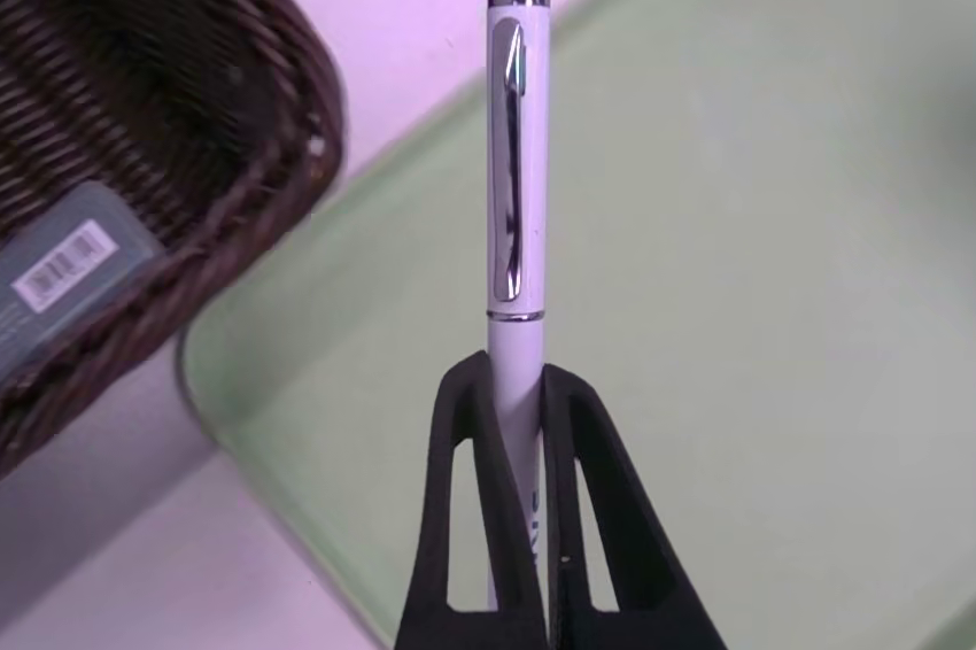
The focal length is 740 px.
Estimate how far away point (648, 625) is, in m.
0.069
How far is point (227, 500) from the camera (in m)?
0.269
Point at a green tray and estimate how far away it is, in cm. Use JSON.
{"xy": [814, 339], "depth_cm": 27.0}
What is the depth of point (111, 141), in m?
0.269
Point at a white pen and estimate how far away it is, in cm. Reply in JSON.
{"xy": [516, 165], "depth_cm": 9.6}
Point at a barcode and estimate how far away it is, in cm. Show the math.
Position in the image: (66, 267)
Edge pixels: (24, 301), (105, 232)
Size in pixels = √((105 − 24)² + (301 − 232)²) = 106 px
Actual size ≈ 3.5 cm
Depth = focal length × actual size / size in pixels = 740 × 3.5 / 106 = 24.4 cm
